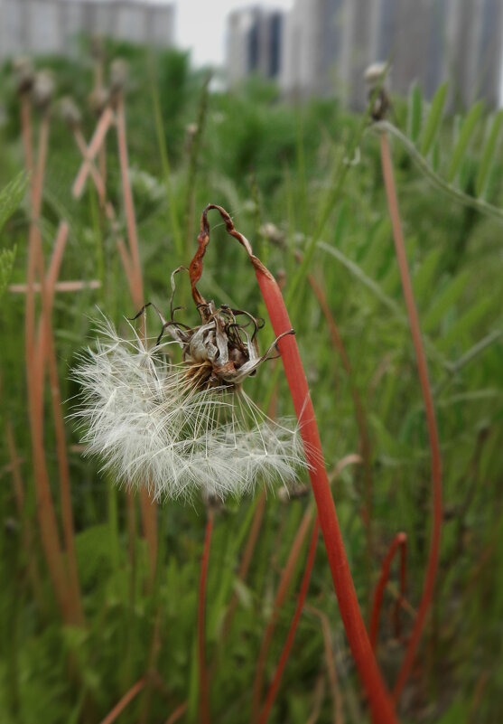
Please determine whether the dried seed pod seen at (382, 93) is closer to the camera than the dandelion seed. Yes or no?
No
What is the depth value of point (150, 189) (m)? Number only.
0.324
how far away is the fern-like green leaf seen at (464, 139) from the camera in this shot
(Unit: m) Number only.
0.267
Work out how far the red plant stem seen at (431, 422) is from the camera's viewpoint. (Unit: m) Number only.
0.257
Tell me the distance from the camera to point (148, 422). (Unit: m) Number only.
0.197
Estimate, in the real 3D scene, the distance from the dried seed pod seen at (382, 93) to the fern-like green leaf seen at (464, 139). (Unit: m) Number only.
0.031
